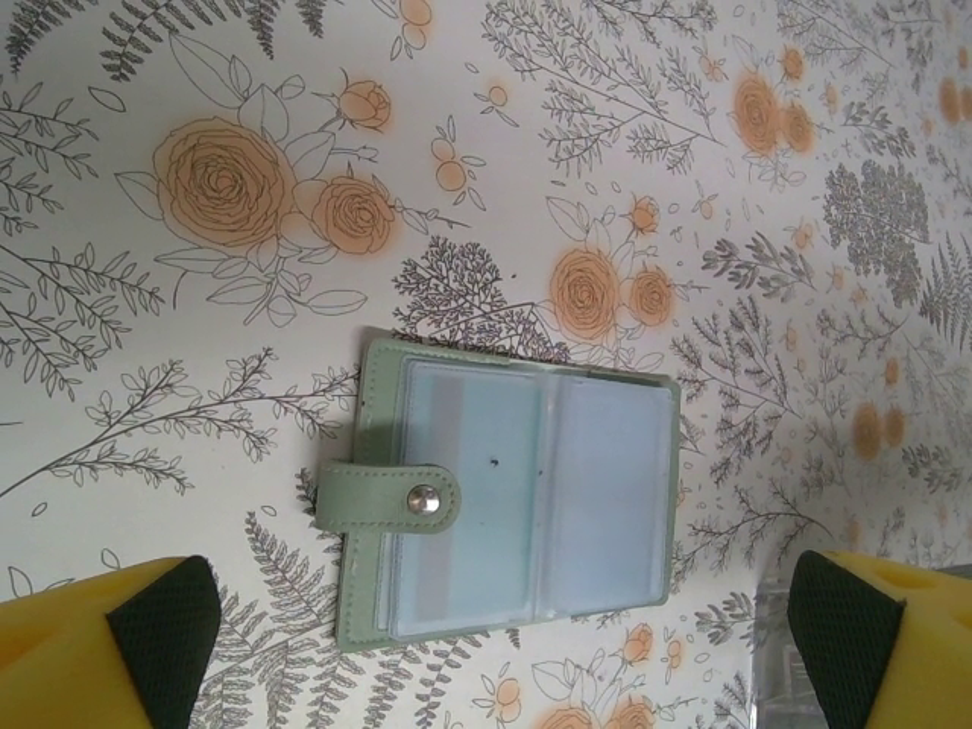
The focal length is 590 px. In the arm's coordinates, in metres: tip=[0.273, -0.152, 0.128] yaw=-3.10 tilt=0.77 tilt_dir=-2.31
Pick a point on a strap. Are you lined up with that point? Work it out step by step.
Strap: pixel (359, 497)
Going straight down, the gripper lands at: (297, 494)
Gap right in the image ~ 0.014 m
Gap up in the image ~ 0.000 m
Image right, in the arm's axes = (cos(yaw), sin(yaw)) = (cos(-3.10), sin(-3.10)) = (-0.999, -0.042)
Image up, in the arm's axes = (-sin(yaw), cos(yaw)) = (0.042, -0.999)
Move = gap right * image right + gap up * image up = 0.014 * (-0.999, -0.042) + 0.000 * (0.042, -0.999) = (-0.014, -0.001) m
New position = tip + move = (0.273, -0.152) + (-0.014, -0.001) = (0.259, -0.153) m
Distance to move = sqrt((-0.014)**2 + (-0.001)**2) = 0.014 m
Lined up (within 0.02 m)? 0.014 < 0.02, so yes
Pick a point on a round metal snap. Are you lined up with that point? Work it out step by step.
Round metal snap: pixel (422, 497)
Going straight down, the gripper lands at: (297, 494)
Gap right in the image ~ 0.032 m
Gap up in the image ~ 0.000 m
Image right, in the arm's axes = (cos(yaw), sin(yaw)) = (cos(-3.10), sin(-3.10)) = (-0.999, -0.042)
Image up, in the arm's axes = (-sin(yaw), cos(yaw)) = (0.042, -0.999)
Move = gap right * image right + gap up * image up = 0.032 * (-0.999, -0.042) + 0.000 * (0.042, -0.999) = (-0.032, -0.001) m
New position = tip + move = (0.273, -0.152) + (-0.032, -0.001) = (0.241, -0.153) m
Distance to move = sqrt((-0.032)**2 + (-0.001)**2) = 0.032 m
Lined up (within 0.02 m)? 0.032 >= 0.02, so no
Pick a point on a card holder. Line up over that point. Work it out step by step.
Card holder: pixel (549, 462)
Going straight down, the gripper lands at: (297, 494)
Gap right in the image ~ 0.096 m
Gap up in the image ~ 0.005 m
Image right, in the arm's axes = (cos(yaw), sin(yaw)) = (cos(-3.10), sin(-3.10)) = (-0.999, -0.042)
Image up, in the arm's axes = (-sin(yaw), cos(yaw)) = (0.042, -0.999)
Move = gap right * image right + gap up * image up = 0.096 * (-0.999, -0.042) + 0.005 * (0.042, -0.999) = (-0.096, -0.009) m
New position = tip + move = (0.273, -0.152) + (-0.096, -0.009) = (0.177, -0.161) m
Distance to move = sqrt((-0.096)**2 + (-0.009)**2) = 0.096 m
Lined up to begin with (within 0.02 m)? 0.096 >= 0.02, so no
